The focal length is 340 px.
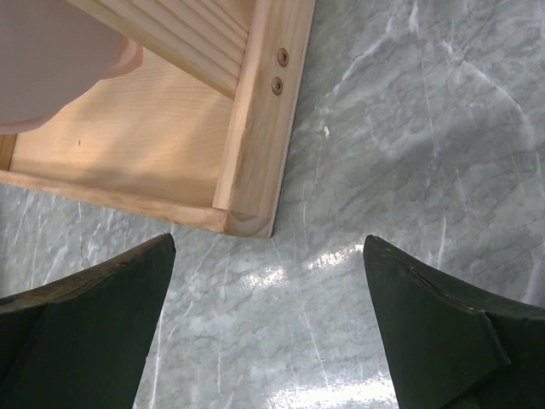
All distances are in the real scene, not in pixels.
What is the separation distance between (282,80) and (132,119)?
218 mm

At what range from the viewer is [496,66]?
18.9 cm

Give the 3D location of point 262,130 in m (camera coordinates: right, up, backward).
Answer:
(-0.011, 0.049, -0.230)

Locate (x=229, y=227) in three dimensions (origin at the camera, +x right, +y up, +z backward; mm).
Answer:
(-32, -16, -215)

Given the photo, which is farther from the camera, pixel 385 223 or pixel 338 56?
pixel 338 56

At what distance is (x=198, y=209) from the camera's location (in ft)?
0.746

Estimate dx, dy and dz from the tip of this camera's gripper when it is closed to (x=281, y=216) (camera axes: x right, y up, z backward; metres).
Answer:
(0.007, 0.007, -0.105)

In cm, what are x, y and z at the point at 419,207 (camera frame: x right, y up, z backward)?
(8.5, -0.3, -20.1)

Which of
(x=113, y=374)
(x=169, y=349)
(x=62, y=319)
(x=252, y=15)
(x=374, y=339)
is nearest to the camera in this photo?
(x=62, y=319)

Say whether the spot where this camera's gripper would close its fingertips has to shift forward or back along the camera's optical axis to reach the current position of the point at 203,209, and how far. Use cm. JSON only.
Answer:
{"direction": "forward", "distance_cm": 7.6}

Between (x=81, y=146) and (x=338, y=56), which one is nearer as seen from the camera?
(x=338, y=56)

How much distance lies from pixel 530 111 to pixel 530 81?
0.017 meters

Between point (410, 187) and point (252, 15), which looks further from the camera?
point (252, 15)

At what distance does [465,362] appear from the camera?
0.068 m

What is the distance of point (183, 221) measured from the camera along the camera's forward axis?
0.235 m

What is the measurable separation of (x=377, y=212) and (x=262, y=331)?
0.122 metres

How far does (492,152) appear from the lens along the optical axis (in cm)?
18.4

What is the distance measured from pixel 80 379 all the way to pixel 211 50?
0.602ft

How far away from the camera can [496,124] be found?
7.29 inches

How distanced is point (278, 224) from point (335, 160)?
0.063 meters

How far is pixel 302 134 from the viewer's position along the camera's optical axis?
255mm

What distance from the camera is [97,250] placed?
0.387 metres

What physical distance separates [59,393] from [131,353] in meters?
0.033

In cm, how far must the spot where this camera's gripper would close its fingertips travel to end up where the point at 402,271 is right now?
6.4

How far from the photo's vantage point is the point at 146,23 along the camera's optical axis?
0.549 ft

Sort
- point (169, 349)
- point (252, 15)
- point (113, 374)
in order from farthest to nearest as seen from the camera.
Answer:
point (169, 349) > point (252, 15) > point (113, 374)

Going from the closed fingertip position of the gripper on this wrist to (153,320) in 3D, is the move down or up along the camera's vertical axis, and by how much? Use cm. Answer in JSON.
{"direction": "down", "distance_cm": 2.7}
